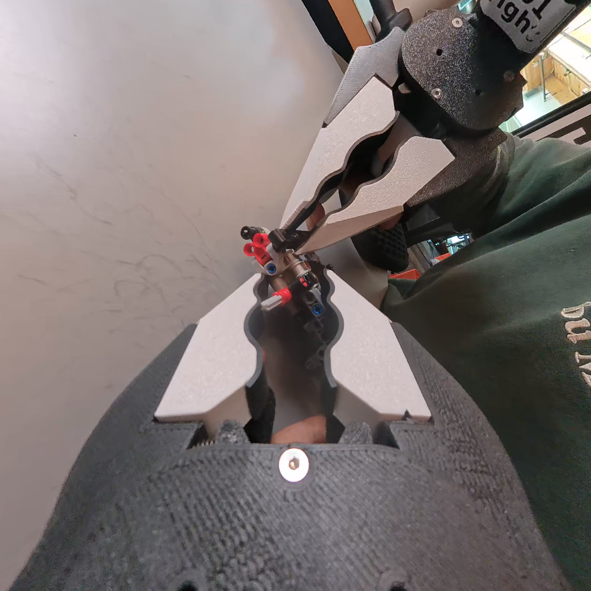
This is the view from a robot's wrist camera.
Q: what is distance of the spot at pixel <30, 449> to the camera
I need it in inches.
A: 3.1 inches
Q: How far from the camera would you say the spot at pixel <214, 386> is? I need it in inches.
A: 2.8 inches
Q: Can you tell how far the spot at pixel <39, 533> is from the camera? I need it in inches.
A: 2.9 inches
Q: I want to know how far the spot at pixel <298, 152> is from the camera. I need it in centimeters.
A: 26.5 centimeters
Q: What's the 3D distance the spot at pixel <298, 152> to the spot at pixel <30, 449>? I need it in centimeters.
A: 28.8 centimeters
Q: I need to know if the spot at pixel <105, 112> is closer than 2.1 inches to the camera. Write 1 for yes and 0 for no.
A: 0
